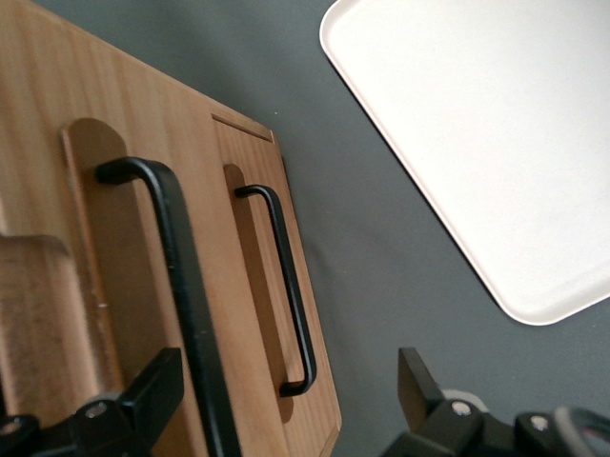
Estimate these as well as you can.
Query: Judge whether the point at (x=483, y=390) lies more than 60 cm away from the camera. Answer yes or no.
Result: no
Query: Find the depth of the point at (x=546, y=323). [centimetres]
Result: 33.7 cm
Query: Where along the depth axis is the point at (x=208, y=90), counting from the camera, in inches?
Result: 17.1 in
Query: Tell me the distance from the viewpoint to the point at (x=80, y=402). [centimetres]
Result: 12.5 cm
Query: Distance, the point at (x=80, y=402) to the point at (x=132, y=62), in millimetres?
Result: 156 mm
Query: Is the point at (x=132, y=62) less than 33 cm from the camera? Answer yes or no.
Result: yes
